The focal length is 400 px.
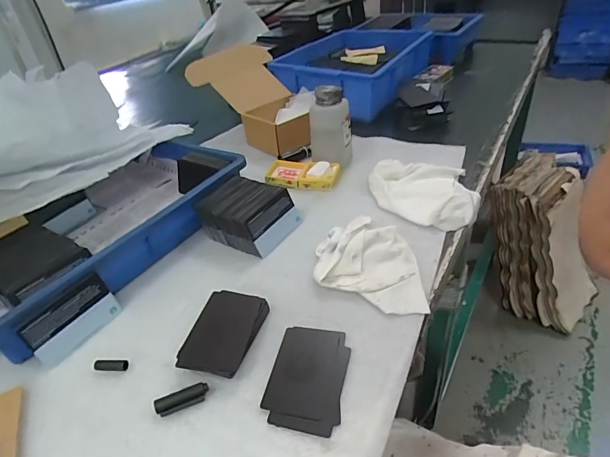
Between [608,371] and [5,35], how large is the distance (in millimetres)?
2141

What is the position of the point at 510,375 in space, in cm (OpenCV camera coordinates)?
(58.9, 42.1, 115.4)

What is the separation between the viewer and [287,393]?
34.5 centimetres

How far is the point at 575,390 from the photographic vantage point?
110.4 cm

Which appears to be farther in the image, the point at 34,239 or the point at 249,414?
the point at 34,239

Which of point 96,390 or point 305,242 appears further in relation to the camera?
point 305,242

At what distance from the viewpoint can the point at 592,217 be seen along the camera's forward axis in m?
0.337

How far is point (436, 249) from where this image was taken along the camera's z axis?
474mm

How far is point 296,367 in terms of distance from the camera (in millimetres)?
364

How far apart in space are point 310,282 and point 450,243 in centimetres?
18.0

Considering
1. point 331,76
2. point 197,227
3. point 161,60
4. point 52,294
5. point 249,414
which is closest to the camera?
point 249,414

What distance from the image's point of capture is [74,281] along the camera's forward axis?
0.406 m

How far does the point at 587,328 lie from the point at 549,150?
0.916m

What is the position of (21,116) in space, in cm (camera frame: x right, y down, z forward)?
(-33.3, -13.2, 47.2)

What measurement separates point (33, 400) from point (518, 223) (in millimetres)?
1180

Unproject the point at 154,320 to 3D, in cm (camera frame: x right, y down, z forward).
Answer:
(-16.1, 9.8, 43.0)

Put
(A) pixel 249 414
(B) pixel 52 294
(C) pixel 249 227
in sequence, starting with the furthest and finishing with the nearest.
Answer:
(C) pixel 249 227 > (B) pixel 52 294 > (A) pixel 249 414

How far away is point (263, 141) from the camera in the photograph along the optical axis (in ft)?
2.337

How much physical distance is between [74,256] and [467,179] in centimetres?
52.7

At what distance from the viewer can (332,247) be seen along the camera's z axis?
0.459 m

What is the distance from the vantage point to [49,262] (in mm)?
454

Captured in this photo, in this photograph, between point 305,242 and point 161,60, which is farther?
point 161,60

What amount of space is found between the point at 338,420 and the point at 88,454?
20.0 cm
